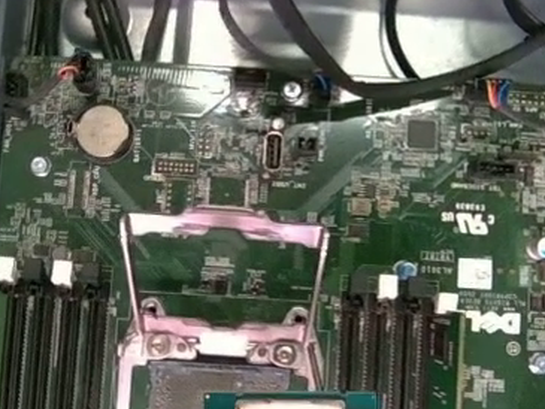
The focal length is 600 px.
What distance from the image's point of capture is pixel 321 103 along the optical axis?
9.20 inches

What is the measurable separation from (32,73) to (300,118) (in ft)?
0.348

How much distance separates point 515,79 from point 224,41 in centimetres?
12.2

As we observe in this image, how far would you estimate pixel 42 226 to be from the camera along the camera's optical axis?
0.223 meters

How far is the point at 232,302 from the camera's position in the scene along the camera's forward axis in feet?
0.731

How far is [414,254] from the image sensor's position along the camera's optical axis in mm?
228

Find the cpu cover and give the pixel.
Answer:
(221, 224)

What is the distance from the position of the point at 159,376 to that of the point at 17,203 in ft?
0.280

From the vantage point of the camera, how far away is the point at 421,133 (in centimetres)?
23.3

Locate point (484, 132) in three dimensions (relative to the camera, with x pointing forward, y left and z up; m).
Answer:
(0.235, -0.083, 0.028)

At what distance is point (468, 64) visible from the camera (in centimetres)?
25.2

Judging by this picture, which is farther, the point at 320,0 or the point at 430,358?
the point at 320,0

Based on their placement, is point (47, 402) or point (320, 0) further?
point (320, 0)

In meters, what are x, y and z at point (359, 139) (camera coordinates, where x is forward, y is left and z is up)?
(0.233, -0.033, 0.025)

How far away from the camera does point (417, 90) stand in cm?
22.7

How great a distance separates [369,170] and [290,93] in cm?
4.3

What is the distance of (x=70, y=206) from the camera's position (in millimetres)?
225
